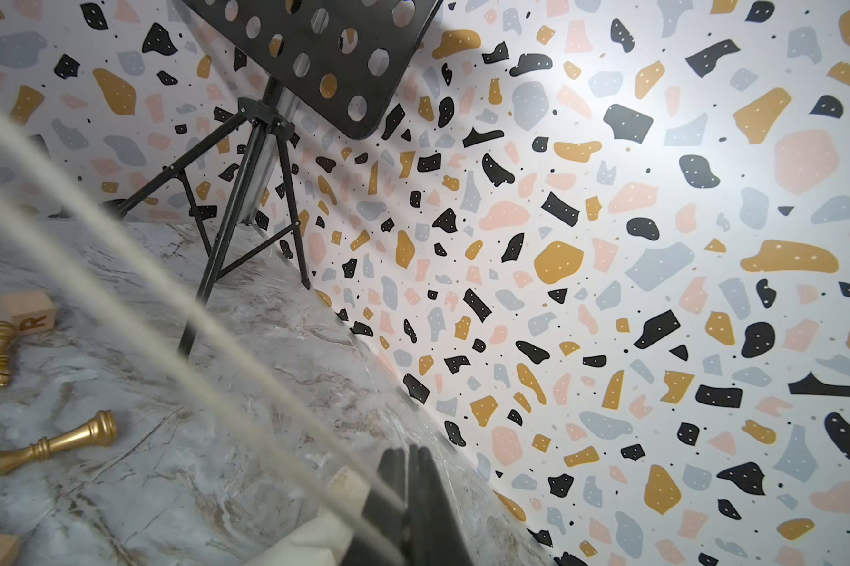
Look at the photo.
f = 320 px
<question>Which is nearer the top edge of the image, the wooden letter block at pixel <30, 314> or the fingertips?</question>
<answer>The wooden letter block at pixel <30, 314>.</answer>
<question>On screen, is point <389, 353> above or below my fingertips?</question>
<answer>Above.</answer>
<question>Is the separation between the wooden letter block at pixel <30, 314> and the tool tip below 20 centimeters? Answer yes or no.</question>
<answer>No.</answer>
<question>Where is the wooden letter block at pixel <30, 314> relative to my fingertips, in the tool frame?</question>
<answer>Left by 37.5 centimeters, down by 7.8 centimeters, forward by 20.3 centimeters.</answer>
